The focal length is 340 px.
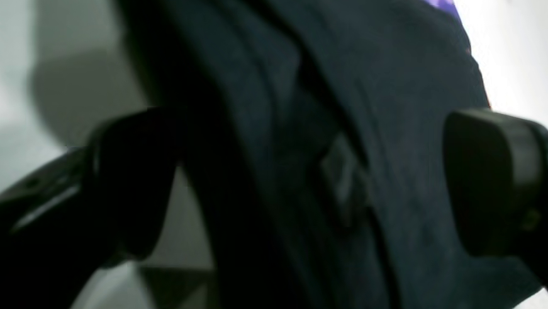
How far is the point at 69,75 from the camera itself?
0.346 ft

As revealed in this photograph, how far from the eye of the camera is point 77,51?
10.7 centimetres

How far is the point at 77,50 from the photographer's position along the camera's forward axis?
107 mm

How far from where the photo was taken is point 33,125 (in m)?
0.099

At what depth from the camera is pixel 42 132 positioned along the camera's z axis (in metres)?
0.100

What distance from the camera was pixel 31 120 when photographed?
0.099 metres

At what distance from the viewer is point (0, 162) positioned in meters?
0.094

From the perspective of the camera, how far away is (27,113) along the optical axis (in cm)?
9.9
